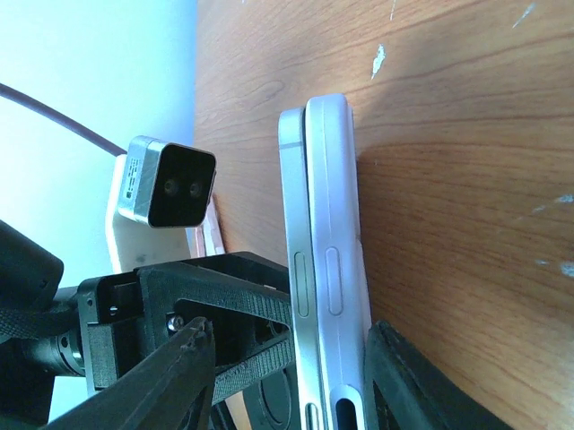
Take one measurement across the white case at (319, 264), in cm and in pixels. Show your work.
Actual size ≈ 2.2 cm
Endpoints: (288, 267), (363, 261)
Size in pixels = √((363 - 288)² + (267 - 261)²) = 75 px
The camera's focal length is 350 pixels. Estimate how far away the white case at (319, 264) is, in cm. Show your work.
Distance = focal length × actual size / size in pixels = 350 × 2.2 / 75 = 10.3 cm
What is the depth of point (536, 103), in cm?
9.4
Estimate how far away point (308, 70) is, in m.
0.208
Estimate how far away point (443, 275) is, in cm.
12.3
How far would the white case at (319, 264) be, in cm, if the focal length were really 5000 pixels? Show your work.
Distance = focal length × actual size / size in pixels = 5000 × 2.2 / 75 = 146.7 cm
